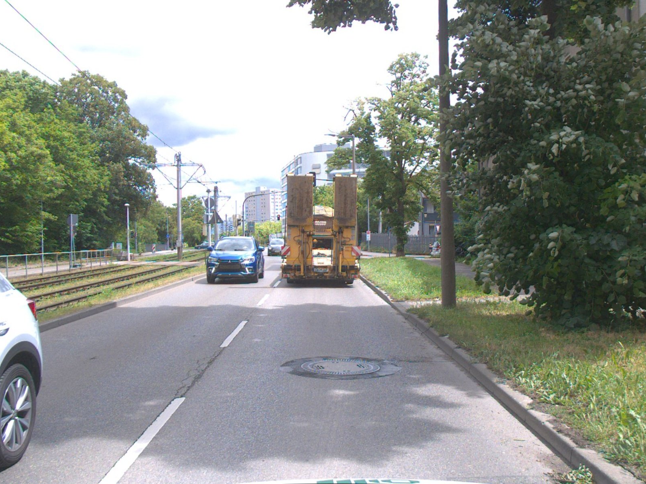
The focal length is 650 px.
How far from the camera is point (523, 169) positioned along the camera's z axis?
392 inches

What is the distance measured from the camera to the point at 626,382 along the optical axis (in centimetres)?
575

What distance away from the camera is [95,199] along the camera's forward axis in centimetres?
5922

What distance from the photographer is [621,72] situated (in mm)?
9330

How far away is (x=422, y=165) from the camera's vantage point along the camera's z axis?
146 feet

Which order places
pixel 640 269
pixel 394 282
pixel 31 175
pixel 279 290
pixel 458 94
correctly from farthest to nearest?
pixel 31 175 → pixel 279 290 → pixel 394 282 → pixel 458 94 → pixel 640 269

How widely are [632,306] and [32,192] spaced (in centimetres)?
4560

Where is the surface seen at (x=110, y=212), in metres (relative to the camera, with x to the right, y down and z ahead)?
(-20.89, -2.78, 64.50)

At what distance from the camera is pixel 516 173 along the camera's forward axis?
962 cm

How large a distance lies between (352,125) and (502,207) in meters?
35.2

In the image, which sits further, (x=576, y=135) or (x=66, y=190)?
(x=66, y=190)

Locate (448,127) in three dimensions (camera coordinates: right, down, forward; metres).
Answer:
(2.07, -1.79, 10.69)

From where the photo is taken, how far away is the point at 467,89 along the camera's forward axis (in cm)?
972

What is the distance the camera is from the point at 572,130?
339 inches

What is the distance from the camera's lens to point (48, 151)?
49644 mm

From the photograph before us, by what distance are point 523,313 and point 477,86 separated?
3791 millimetres

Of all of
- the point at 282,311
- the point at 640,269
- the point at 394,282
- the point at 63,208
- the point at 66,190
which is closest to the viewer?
the point at 640,269

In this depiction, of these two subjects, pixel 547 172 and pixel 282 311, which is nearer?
pixel 547 172

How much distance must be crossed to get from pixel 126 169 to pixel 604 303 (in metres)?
62.1

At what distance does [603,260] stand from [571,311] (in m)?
0.84

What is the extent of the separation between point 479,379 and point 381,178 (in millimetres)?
36637

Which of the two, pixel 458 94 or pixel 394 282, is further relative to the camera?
pixel 394 282

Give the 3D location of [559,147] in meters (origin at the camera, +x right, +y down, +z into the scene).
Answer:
(2.99, -1.13, 8.17)
